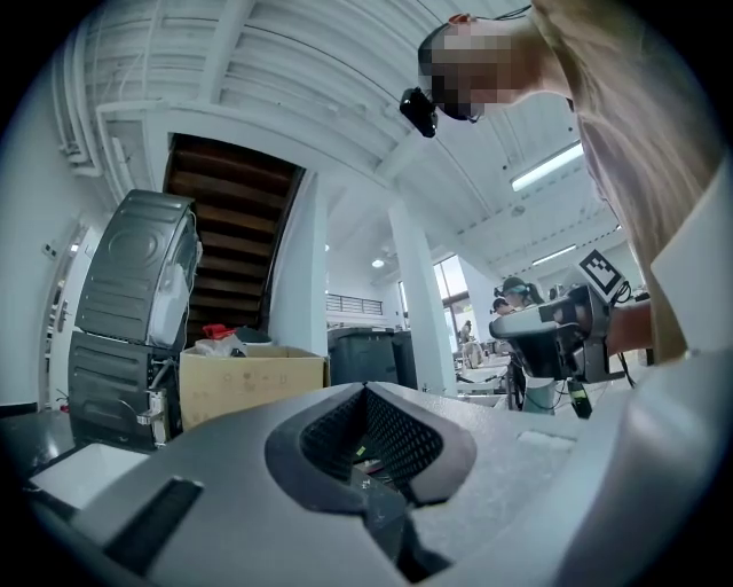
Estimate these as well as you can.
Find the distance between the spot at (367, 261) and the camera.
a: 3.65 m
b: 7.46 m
b
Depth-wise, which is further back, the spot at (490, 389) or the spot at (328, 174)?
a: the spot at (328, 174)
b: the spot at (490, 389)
a
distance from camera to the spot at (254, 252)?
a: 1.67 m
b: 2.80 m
a
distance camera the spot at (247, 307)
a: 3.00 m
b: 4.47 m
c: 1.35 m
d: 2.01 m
d
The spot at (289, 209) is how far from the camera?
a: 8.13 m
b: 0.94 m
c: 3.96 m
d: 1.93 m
d
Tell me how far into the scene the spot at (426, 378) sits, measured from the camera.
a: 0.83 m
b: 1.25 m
b
